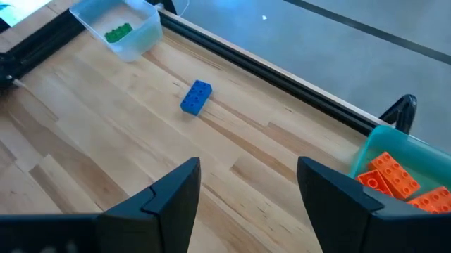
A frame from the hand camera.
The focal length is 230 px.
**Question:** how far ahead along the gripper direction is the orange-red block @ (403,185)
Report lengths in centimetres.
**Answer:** 18.1 centimetres

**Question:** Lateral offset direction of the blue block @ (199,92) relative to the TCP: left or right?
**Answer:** left

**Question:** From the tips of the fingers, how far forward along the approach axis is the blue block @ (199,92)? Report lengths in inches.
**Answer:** 13.2 inches

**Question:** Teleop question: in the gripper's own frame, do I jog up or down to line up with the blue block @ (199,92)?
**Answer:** down

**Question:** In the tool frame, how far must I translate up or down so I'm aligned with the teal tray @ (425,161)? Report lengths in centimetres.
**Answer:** down by 11.0 centimetres

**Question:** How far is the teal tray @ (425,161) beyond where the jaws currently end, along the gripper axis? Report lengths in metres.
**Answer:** 0.199 metres

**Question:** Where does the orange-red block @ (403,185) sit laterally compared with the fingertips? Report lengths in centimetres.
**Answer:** right by 23.9 centimetres

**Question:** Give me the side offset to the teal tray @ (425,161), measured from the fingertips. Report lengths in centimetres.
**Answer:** right by 27.6 centimetres

